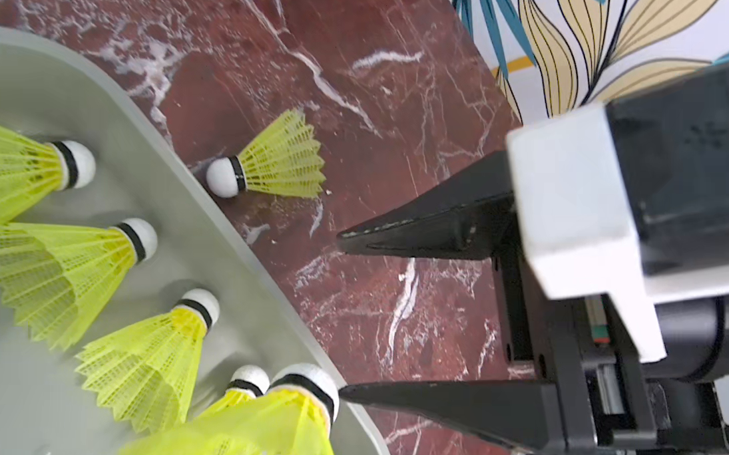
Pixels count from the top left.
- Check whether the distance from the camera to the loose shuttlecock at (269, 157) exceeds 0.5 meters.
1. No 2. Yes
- 1
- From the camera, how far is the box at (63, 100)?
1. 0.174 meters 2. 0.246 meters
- 2
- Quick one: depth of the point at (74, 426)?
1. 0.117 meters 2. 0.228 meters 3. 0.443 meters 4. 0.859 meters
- 2
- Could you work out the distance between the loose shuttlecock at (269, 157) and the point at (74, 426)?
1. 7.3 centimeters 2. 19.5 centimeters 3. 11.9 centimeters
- 2
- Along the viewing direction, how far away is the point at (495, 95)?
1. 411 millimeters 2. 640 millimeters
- 2
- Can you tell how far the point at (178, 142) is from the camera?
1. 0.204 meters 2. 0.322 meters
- 2
